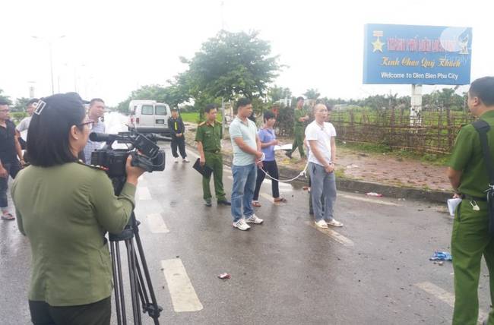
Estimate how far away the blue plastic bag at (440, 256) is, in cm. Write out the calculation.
Edges: (429, 258), (452, 258)
Physical span ≈ 26.0 cm
Span in pixels = 452 − 429 = 23 px
Focal length ≈ 410 px
Depth = focal length × physical span / span in pixels = 410 × 26.0 / 23 = 463.5 cm
